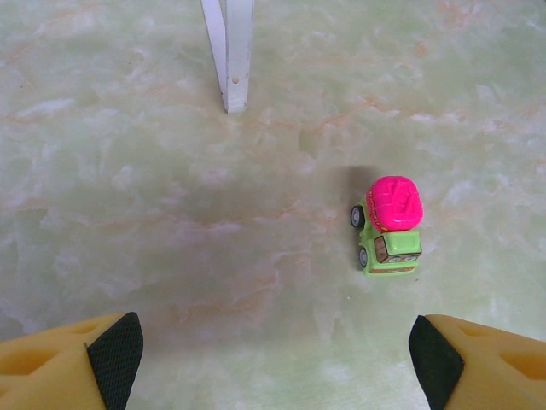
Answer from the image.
<question>If this image were a map with north pointing up, which of the magenta-topped green truck located at column 389, row 226 or the white shelf leg located at column 231, row 55 would lie further north?</question>
<answer>the white shelf leg</answer>
<question>If the robot grabbed at the view's centre and missed the magenta-topped green truck located at column 389, row 226, on which side of the magenta-topped green truck located at column 389, row 226 did that attempt land, left or right?</question>
<answer>left</answer>
<question>Would a gripper moving from the magenta-topped green truck located at column 389, row 226 to the white shelf leg located at column 231, row 55 need to go leftward in the frame?</question>
<answer>yes</answer>
